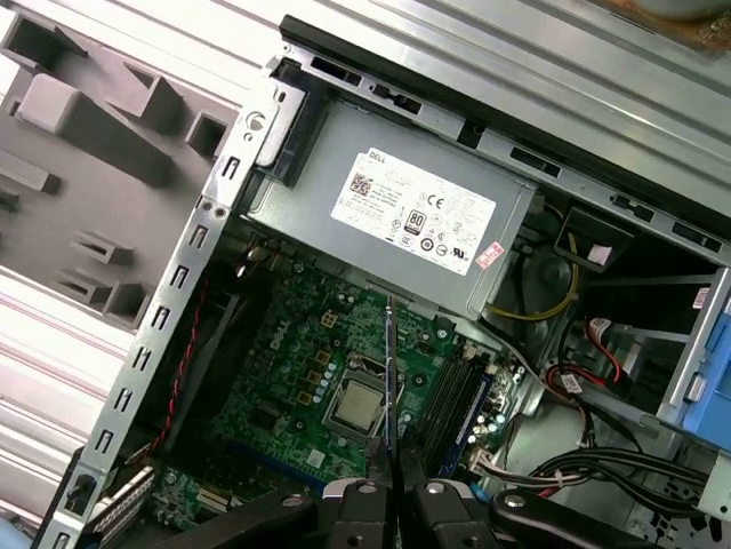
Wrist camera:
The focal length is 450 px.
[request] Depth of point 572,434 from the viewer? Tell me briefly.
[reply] I'd say 391 mm.
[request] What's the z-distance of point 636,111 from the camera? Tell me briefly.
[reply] Around 402 mm.
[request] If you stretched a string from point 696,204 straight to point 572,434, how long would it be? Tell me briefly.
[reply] My estimate is 240 mm.
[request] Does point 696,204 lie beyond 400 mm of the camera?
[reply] no
